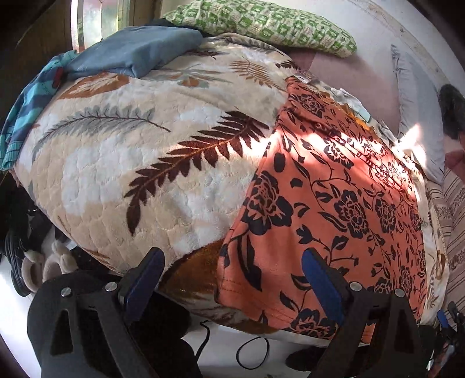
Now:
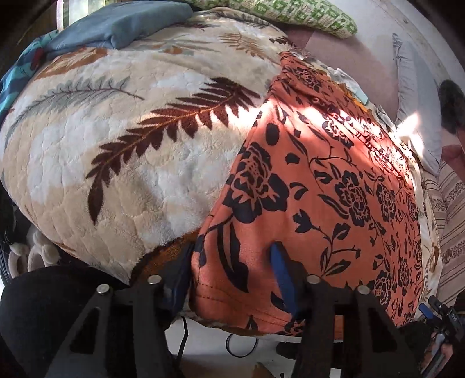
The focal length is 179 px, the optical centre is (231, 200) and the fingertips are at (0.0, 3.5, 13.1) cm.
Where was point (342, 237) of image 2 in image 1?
[340, 247]
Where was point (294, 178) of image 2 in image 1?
[298, 199]
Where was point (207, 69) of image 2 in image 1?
[223, 104]
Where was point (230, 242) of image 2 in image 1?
[247, 249]
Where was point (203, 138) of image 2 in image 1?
[223, 167]
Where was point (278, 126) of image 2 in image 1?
[284, 155]
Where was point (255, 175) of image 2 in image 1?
[265, 198]
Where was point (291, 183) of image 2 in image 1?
[295, 203]
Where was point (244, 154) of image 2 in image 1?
[256, 180]
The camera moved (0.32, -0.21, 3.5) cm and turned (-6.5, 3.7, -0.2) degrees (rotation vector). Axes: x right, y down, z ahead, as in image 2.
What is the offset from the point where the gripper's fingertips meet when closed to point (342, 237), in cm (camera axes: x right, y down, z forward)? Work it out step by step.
Same point in image 1: (340, 247)
Lens distortion: too large to triangulate
Depth by eye ≈ 15.4 cm
Right of the camera ≈ 11.2 cm
Down from the camera ≈ 3.8 cm
Offset = (right, down, depth) - fingertips = (11.2, 3.8, 15.4) - (0.0, 3.5, 13.1) = (11.2, 0.3, 2.3) cm
Would the fingertips close on that exact spot? no
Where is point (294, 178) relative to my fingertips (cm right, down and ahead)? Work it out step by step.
Same point in image 1: (298, 199)
Lens distortion: small
Corrected for the turn = (298, 199) rotated by (6.5, -3.7, 0.2) degrees = (286, 179)
Parallax in x = 286 - 294 = -8 px, too small to triangulate
Depth by eye ≈ 15.5 cm
Right of the camera ≈ 5.7 cm
Down from the camera ≈ -2.0 cm
Offset = (right, down, depth) - fingertips = (5.7, -2.0, 15.5) - (0.0, 3.5, 13.1) = (5.7, -5.5, 2.4) cm
Would the fingertips close on that exact spot? no
